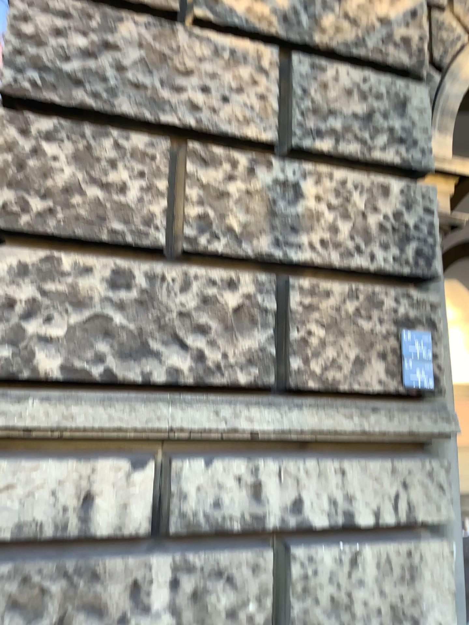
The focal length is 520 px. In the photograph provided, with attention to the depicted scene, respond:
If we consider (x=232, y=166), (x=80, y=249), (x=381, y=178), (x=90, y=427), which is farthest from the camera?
(x=381, y=178)

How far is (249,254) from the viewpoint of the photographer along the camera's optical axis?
206cm

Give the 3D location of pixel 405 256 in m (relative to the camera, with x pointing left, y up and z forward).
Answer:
(-0.76, 0.22, 2.29)

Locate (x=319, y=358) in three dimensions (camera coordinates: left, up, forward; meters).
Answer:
(-0.34, -0.21, 2.06)

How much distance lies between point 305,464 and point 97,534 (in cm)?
77

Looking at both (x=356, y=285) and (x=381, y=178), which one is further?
(x=381, y=178)

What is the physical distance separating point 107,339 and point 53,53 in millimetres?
1107

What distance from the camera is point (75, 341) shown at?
1.79 metres

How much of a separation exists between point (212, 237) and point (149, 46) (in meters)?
0.82

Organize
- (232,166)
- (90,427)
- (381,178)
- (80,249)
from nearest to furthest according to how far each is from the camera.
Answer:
(90,427), (80,249), (232,166), (381,178)

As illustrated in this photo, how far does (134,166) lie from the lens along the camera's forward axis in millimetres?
1995

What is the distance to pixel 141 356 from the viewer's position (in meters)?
1.86

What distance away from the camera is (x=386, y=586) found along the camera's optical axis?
196 cm

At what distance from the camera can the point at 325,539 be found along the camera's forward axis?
1948 mm

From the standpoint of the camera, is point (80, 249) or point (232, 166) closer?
point (80, 249)

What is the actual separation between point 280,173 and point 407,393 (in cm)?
105

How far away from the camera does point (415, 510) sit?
205 cm

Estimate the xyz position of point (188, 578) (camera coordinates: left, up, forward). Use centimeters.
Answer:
(15, -93, 176)

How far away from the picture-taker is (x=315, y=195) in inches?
86.3

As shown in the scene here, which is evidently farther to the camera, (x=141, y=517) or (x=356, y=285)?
(x=356, y=285)

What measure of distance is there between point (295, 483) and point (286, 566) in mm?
301

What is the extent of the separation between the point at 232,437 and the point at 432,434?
0.86 meters

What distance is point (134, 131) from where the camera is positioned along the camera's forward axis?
2.03 meters
